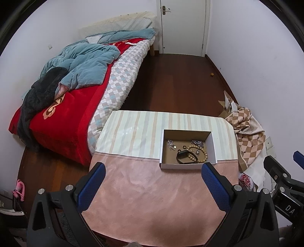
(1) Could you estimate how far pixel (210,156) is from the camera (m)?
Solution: 0.367 m, roughly.
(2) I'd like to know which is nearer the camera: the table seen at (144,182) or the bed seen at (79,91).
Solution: The table is closer.
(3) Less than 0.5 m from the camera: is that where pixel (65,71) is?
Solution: No.
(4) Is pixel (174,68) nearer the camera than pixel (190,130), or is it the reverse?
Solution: Pixel (190,130) is nearer.
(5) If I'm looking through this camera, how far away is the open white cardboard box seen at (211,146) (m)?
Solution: It's roughly 0.362 m from the lens.
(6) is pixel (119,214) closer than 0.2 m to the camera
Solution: No.
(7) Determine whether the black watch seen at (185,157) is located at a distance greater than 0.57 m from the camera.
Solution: No.
